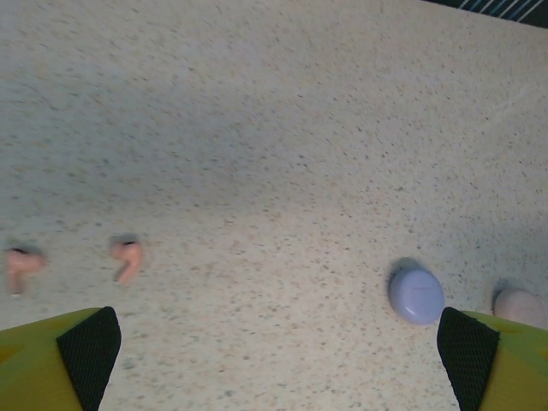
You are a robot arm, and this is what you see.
Laying a cloth over one half of the frame, left or right, which half leaves the part of the beige case @ (x=517, y=305) uncovered? left
To look directly at the beige case @ (x=517, y=305), should a person facing the camera head-on turn left or right? left
For the longest reach from an image edge to the purple case @ (x=416, y=294), should the arm enter from the left or right edge? left
